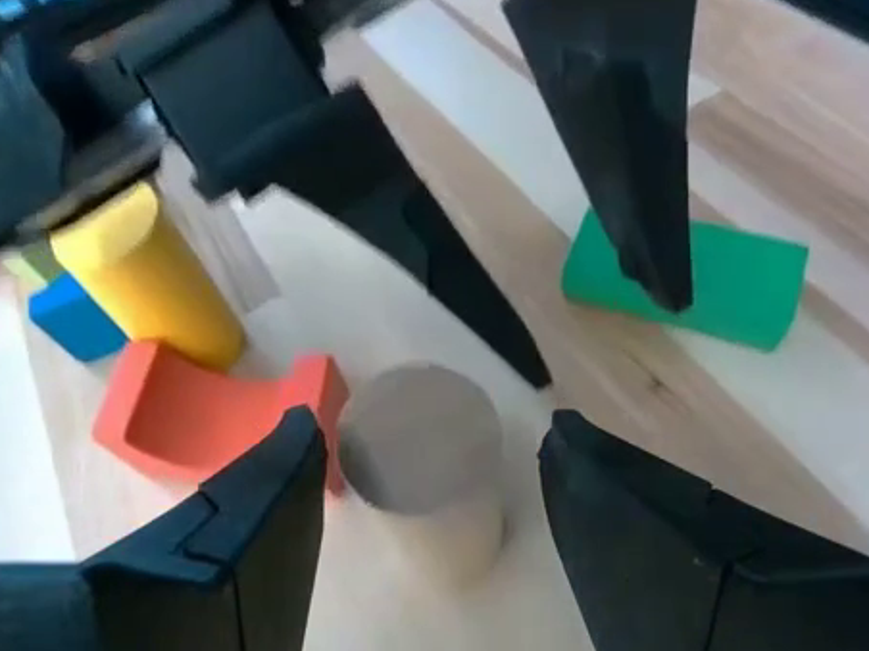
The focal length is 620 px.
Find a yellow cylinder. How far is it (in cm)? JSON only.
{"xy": [125, 254], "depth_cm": 14.9}
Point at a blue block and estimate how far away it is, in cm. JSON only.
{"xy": [66, 312], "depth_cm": 18.7}
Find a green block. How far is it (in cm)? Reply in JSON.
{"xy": [748, 267], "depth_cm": 16.7}
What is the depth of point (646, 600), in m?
0.07
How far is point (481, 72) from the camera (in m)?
0.25
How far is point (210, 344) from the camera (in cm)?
18.3
